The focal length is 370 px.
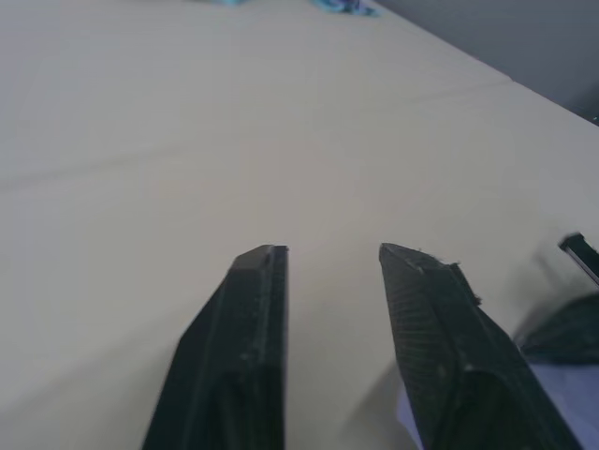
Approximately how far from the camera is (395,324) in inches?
3.39

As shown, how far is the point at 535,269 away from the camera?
25.4 centimetres

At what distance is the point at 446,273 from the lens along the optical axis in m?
0.073

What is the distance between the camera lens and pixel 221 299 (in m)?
0.067

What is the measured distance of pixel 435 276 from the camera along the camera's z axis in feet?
0.238

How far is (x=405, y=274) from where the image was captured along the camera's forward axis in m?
0.080

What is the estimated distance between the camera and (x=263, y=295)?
0.219 ft

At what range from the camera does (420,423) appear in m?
0.070

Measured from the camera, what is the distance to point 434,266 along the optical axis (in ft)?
0.248

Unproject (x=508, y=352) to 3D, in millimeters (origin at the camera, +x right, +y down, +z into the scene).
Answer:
(34, 21, 59)

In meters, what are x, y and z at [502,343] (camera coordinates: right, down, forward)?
(0.033, 0.020, 0.060)
